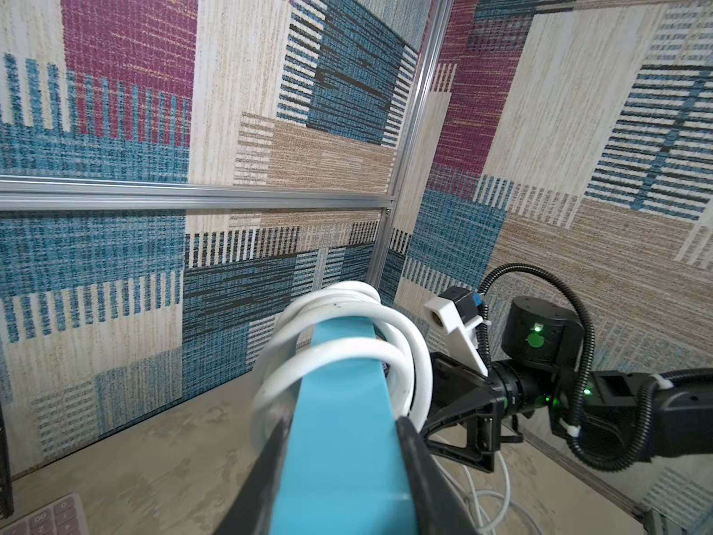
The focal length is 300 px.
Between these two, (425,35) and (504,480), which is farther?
(425,35)

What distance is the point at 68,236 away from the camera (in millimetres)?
344

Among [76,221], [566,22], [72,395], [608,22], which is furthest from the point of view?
[566,22]

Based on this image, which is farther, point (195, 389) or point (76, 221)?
point (195, 389)

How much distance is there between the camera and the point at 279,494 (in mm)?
71

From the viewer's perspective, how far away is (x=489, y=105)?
2.270ft

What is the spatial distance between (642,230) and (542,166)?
0.205 m

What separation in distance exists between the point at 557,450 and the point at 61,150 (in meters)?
0.997

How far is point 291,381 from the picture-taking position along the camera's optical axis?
0.116 metres

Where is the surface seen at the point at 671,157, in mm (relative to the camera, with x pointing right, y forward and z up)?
(537, 527, 177)

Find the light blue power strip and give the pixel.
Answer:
(339, 463)

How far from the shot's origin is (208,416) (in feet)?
1.786

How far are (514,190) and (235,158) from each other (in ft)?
1.938

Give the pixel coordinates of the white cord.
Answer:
(348, 351)

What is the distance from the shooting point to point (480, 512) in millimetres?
525

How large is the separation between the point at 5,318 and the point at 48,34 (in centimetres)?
28.8

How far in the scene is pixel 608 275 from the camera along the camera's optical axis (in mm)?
604

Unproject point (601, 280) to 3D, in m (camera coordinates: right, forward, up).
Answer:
(0.485, 0.613, -0.023)

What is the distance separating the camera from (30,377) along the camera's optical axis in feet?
1.194
